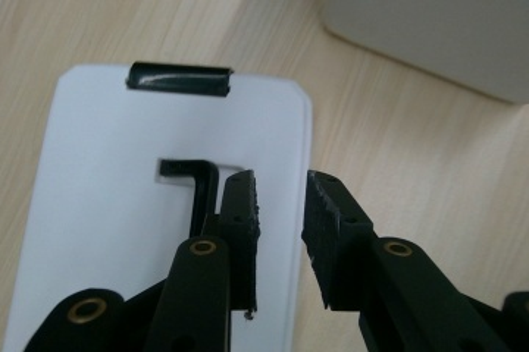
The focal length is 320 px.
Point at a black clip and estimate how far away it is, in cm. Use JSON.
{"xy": [177, 78], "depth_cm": 20.9}
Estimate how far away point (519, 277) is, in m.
0.21
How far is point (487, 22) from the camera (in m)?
0.16
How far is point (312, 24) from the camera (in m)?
0.24
